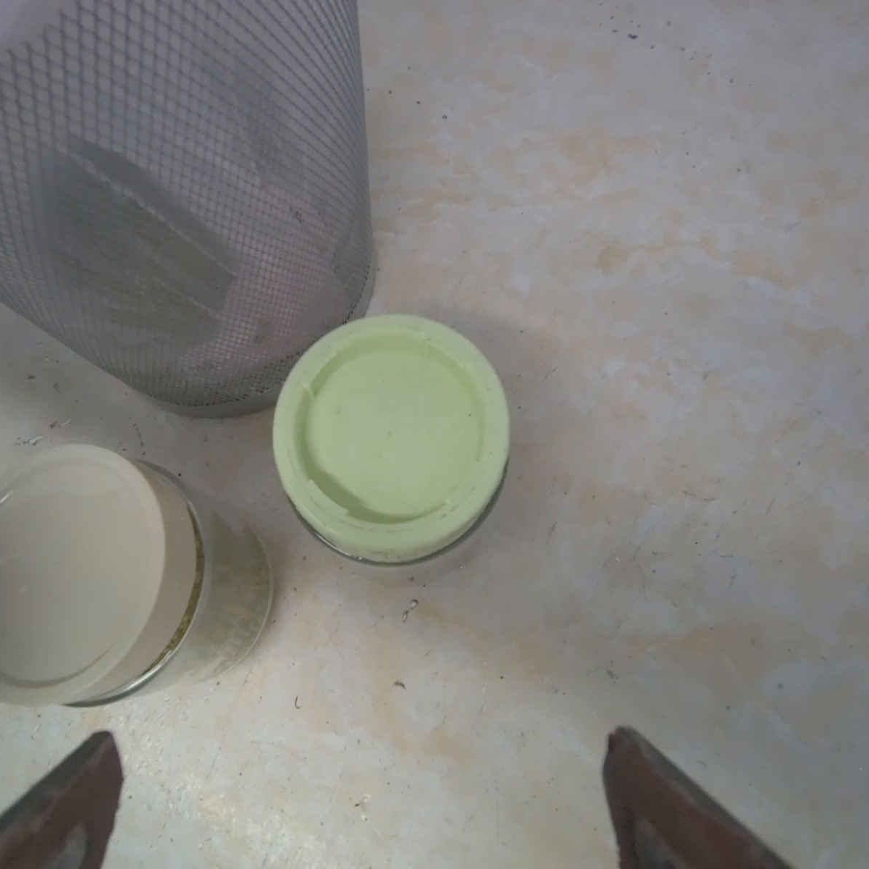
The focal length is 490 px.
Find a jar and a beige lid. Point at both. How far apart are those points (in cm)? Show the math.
Jar: pixel (389, 432), depth ≈ 15.9 cm
Beige lid: pixel (75, 553), depth ≈ 15.4 cm
Gap across the image ≈ 10.6 cm
Depth gap = 15.9 − 15.4 = 0.5 cm
Total distance = √(gap across the image² + depth gap²) = √(10.6² + 0.5²) = 10.6 cm
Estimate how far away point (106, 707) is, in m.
0.252
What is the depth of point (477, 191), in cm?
30.7
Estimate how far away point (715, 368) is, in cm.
25.5
